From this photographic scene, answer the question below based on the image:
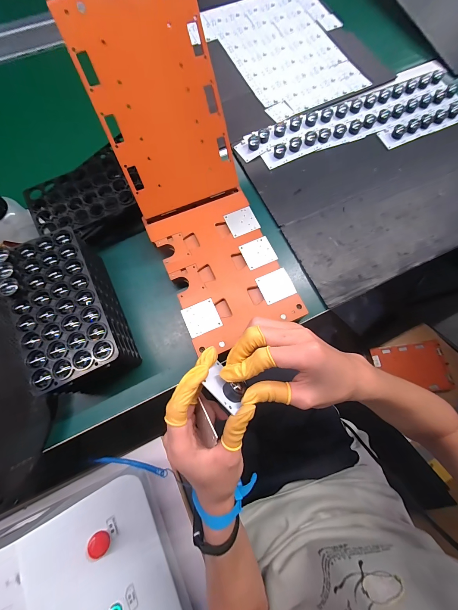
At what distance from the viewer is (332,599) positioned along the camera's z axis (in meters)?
0.28

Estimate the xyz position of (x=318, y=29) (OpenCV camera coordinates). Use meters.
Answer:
(0.204, -0.625, 0.570)

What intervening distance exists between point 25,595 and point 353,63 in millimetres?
1048

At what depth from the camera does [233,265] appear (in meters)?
0.39

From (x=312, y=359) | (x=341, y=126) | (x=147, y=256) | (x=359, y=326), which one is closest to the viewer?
(x=312, y=359)

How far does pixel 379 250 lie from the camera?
0.43m

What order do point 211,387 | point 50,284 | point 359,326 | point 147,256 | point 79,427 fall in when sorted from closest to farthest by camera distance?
1. point 211,387
2. point 50,284
3. point 79,427
4. point 147,256
5. point 359,326

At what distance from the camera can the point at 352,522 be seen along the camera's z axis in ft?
1.26

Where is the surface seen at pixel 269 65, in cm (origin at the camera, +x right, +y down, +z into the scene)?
(8.8, -51.7, 54.1)

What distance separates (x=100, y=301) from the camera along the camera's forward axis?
12.31 inches

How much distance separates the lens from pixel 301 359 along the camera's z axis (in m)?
0.22

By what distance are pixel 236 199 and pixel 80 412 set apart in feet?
1.31

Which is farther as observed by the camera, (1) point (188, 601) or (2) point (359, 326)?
(2) point (359, 326)

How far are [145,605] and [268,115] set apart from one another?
2.816 ft

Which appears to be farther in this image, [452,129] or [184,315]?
[452,129]

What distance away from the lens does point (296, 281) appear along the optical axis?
0.42 metres

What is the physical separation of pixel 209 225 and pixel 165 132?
0.14m

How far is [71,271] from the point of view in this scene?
1.052 feet

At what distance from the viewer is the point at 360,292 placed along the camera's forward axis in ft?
1.34

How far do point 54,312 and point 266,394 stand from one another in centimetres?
26.6

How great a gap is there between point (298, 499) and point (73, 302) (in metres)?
0.46

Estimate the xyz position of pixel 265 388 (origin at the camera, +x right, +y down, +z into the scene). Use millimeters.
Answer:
(34, 78, 235)

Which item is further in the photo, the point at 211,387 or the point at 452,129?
the point at 452,129
